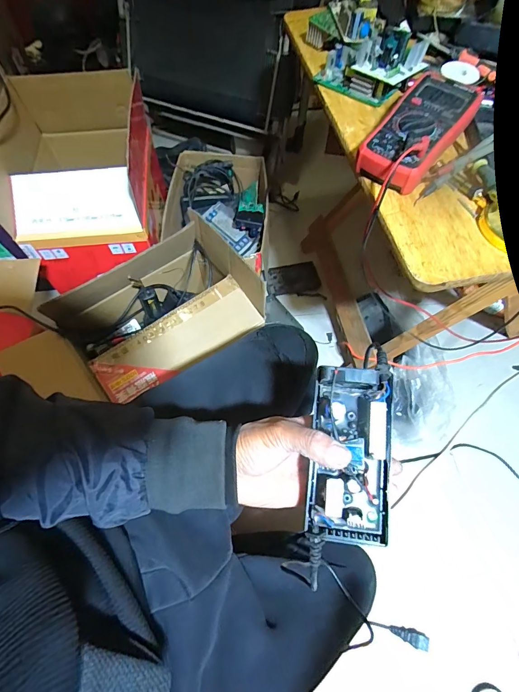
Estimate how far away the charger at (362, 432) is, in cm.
32.3
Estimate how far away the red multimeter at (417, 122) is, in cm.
47.4
